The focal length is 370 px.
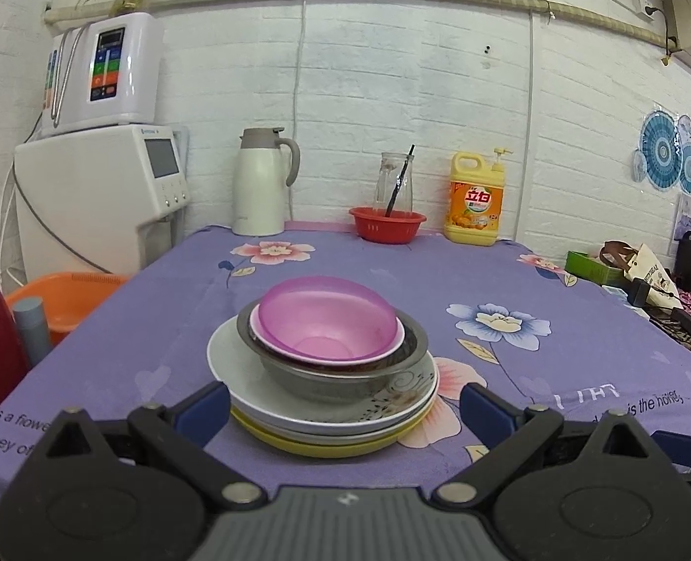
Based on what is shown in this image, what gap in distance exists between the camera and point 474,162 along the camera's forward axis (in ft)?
2.83

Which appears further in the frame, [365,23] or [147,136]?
[365,23]

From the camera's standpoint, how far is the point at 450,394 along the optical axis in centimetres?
29.6

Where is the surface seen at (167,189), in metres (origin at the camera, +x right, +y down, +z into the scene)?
(-0.401, -0.209, 0.743)

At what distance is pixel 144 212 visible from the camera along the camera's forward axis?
683 millimetres

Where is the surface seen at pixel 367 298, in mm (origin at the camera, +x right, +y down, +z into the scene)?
(17, 14, 293)

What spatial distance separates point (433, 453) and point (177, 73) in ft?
3.31

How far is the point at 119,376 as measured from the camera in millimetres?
279

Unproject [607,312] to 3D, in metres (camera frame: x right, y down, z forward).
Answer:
(0.435, 0.048, 0.499)

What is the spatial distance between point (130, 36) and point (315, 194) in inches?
24.51

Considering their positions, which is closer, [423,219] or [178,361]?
[178,361]

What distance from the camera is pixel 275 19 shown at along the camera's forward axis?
767mm

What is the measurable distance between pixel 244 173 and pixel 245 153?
0.160 ft

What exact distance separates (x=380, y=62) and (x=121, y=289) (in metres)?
0.80

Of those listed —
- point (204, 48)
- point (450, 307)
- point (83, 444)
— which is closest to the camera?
point (83, 444)

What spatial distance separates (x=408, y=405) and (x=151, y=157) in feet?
2.40

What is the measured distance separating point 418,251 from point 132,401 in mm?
631

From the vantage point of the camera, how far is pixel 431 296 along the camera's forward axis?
0.52 metres

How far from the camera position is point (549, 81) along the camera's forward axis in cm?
85.5

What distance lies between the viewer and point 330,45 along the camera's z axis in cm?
80.5

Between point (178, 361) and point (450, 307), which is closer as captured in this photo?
point (178, 361)

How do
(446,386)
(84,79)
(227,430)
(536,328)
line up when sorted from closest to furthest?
(227,430)
(446,386)
(536,328)
(84,79)

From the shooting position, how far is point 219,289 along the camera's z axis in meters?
0.48
